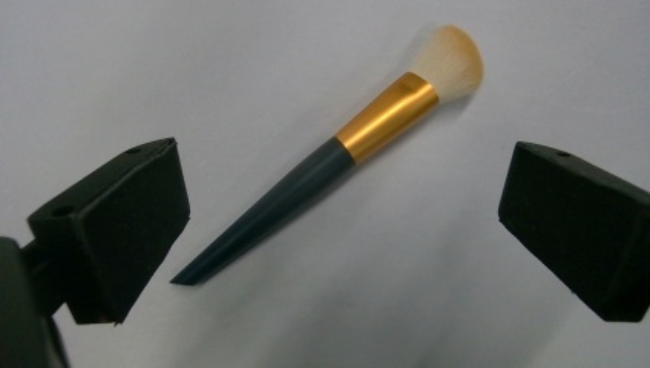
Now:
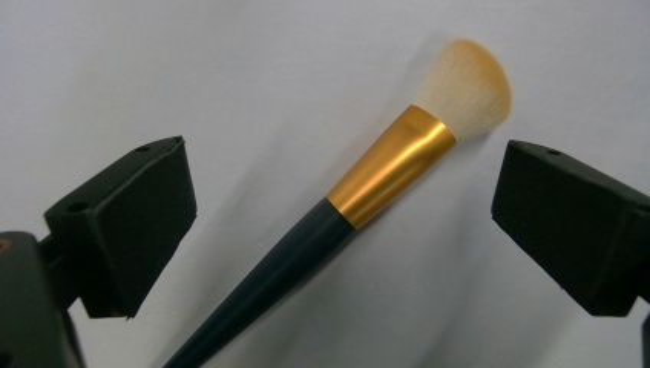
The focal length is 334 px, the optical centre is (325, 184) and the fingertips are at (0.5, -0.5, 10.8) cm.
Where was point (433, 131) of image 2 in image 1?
[422, 89]
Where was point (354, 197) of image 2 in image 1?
[358, 135]
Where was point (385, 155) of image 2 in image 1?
[384, 105]
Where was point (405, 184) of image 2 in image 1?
[400, 128]
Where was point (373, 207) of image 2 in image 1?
[372, 145]
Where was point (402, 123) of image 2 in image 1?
[399, 84]
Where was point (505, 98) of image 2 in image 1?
[477, 66]
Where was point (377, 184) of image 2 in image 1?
[377, 126]
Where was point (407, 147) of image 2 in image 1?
[401, 100]
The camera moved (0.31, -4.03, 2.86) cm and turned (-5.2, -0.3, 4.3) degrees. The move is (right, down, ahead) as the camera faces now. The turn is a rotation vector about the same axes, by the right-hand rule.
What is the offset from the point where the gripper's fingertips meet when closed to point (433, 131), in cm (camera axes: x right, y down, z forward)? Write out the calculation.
Match in image 1: (422, 89)
Lens distortion: small
Without the rotation = (422, 89) rotated by (5.2, 0.3, -4.3) degrees = (418, 48)
Parallax in y = 48 - 131 = -83 px
Pixels from centre = 48 - 184 = -136 px
Depth = (focal length * move down - pixels from centre * move ahead) / parallax = (334 * (-4.03) - (-136) * 2.86) / (-83) = (-1346.02 - (-388.96)) / (-83) = -957.06 / (-83) = 11.5 cm
Right of the camera = (x - centre x) * depth / focal length = (433 - 325) * 11.5 / 334 = 3.7 cm
Down from the camera = (y - centre y) * depth / focal length = (131 - 184) * 11.5 / 334 = -1.8 cm
Offset = (right, down, depth) - fingertips = (3.7, -1.8, 11.5) - (0.5, -0.5, 10.8) = (3.2, -1.3, 0.7) cm
Would the fingertips close on that exact spot? maybe
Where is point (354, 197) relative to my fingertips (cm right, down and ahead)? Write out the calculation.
Match in image 1: (358, 135)
Lens distortion: small
Without the rotation = (358, 135) rotated by (5.2, 0.3, -4.3) degrees = (355, 101)
Parallax in y = 101 - 197 = -96 px
Pixels from centre = 101 - 184 = -83 px
Depth = (focal length * move down - pixels from centre * move ahead) / parallax = (334 * (-4.03) - (-83) * 2.86) / (-96) = (-1346.02 - (-237.38)) / (-96) = -1108.64 / (-96) = 11.5 cm
Right of the camera = (x - centre x) * depth / focal length = (354 - 325) * 11.5 / 334 = 1.0 cm
Down from the camera = (y - centre y) * depth / focal length = (197 - 184) * 11.5 / 334 = 0.4 cm
Offset = (right, down, depth) - fingertips = (1.0, 0.4, 11.5) - (0.5, -0.5, 10.8) = (0.5, 0.9, 0.7) cm
Would the fingertips close on that exact spot? maybe
